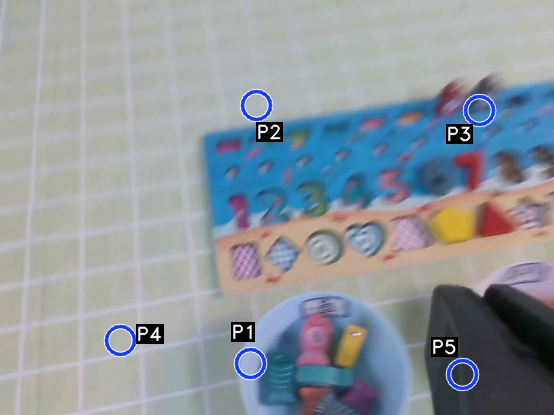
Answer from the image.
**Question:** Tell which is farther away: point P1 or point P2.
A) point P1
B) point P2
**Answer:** B

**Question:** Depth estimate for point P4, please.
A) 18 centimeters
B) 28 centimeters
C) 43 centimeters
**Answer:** C

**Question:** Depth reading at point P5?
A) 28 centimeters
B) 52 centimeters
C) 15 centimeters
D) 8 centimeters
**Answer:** D

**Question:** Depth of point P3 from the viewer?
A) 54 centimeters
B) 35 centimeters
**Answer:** A

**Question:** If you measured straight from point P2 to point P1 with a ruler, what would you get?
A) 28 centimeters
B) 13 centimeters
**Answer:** A

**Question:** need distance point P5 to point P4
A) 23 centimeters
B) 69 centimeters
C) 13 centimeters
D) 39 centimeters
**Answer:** D

